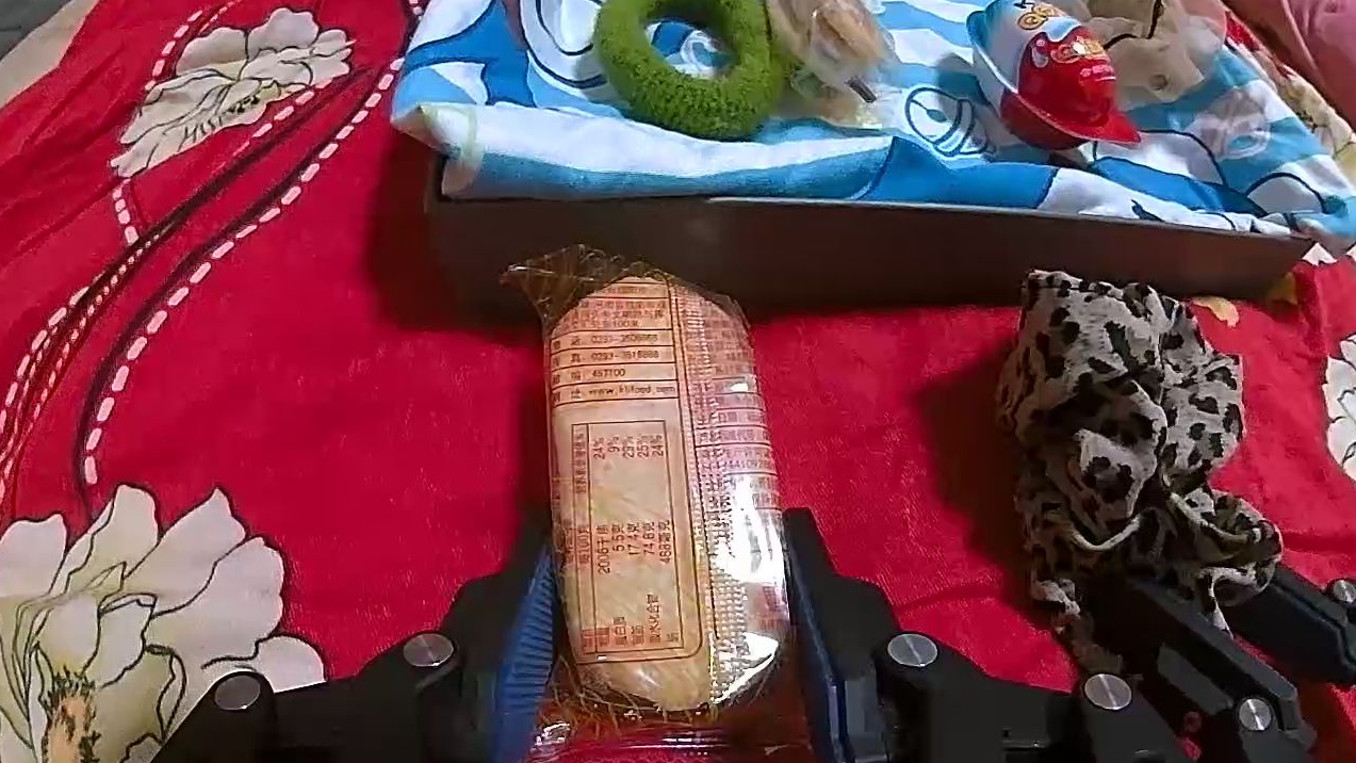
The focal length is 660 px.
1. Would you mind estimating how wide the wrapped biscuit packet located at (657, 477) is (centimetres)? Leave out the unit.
3.8
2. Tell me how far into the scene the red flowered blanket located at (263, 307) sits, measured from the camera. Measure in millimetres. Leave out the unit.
141
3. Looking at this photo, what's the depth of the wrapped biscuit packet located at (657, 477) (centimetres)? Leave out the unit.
10.6
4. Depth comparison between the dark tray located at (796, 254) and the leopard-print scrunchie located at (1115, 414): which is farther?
dark tray
